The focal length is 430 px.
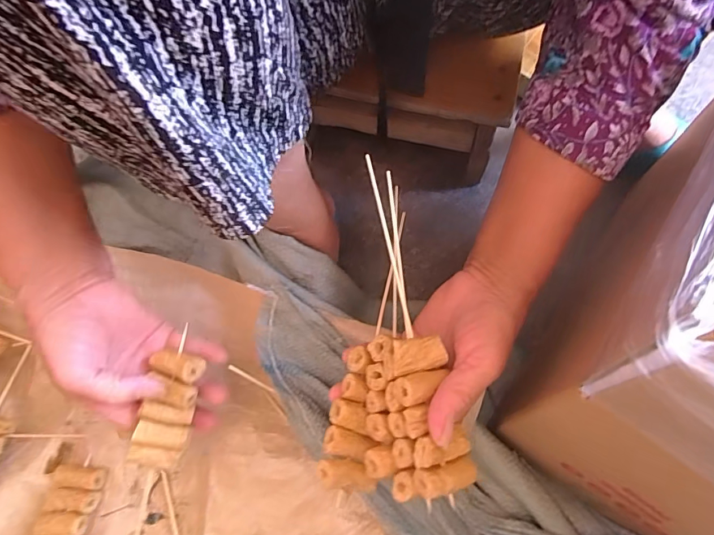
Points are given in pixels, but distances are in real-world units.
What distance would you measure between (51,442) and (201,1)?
0.456m

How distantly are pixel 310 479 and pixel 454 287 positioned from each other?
23.2 centimetres

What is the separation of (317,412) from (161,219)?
1.024 feet

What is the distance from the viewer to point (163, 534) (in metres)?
0.397

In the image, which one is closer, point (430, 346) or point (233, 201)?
point (233, 201)

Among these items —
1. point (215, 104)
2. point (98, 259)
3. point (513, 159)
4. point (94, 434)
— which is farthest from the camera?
point (94, 434)

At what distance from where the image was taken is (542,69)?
288 mm

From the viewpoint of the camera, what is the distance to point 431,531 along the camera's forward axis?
0.362 metres

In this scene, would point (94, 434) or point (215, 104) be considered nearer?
point (215, 104)

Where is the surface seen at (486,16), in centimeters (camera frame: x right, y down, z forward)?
(11.6, -22.0, 38.6)

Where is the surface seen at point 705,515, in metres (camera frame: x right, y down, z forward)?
(0.196, 0.140, 0.211)

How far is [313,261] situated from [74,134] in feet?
0.739

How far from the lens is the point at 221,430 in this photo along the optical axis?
0.409 metres

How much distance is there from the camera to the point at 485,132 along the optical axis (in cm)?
47.6

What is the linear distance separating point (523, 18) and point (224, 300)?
0.379 metres

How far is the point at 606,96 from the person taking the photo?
0.253 meters

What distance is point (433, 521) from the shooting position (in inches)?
14.01

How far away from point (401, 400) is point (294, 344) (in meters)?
0.165

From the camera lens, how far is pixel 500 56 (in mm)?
471

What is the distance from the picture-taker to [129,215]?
0.540m

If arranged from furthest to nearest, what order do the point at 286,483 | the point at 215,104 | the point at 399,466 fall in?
1. the point at 286,483
2. the point at 399,466
3. the point at 215,104

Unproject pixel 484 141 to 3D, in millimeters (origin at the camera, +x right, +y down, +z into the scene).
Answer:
(144, -140, 480)
